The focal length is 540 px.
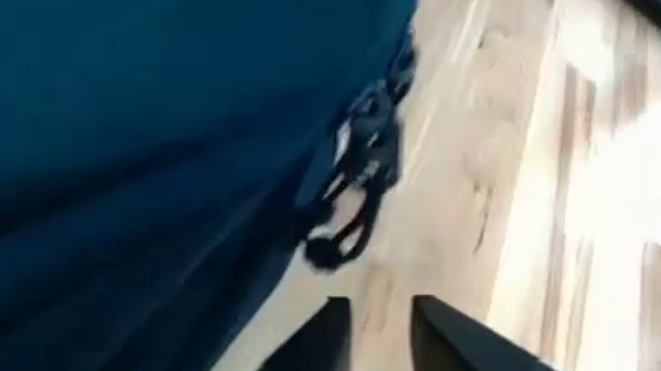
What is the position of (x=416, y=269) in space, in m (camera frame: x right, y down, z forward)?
(0.036, 0.035, 0.221)

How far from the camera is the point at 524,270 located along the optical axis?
248 mm

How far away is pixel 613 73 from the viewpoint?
0.371 m

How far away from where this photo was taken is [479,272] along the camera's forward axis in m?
0.235

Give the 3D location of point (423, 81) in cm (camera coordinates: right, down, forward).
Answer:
(4.7, -5.2, 27.7)

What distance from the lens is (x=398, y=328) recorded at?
0.204m

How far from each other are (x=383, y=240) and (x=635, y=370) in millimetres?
146

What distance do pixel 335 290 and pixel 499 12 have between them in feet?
0.748

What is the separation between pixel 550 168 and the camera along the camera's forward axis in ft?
0.961

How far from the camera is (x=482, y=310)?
225 millimetres

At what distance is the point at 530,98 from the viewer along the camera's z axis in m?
0.314

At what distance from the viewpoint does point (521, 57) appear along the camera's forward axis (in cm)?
32.9

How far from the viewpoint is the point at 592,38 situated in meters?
0.380

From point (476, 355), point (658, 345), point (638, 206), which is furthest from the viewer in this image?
point (638, 206)

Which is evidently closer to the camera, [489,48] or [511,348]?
[511,348]

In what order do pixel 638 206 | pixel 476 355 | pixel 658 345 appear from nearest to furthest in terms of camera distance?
pixel 476 355
pixel 658 345
pixel 638 206

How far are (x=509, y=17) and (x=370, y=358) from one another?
247 millimetres

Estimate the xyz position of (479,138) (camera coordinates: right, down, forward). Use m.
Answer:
(0.077, -0.024, 0.277)

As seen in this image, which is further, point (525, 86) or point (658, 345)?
point (525, 86)

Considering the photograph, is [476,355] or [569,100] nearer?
[476,355]

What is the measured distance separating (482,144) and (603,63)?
15.9 centimetres

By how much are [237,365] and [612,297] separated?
0.650ft

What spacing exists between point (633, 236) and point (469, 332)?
0.861ft
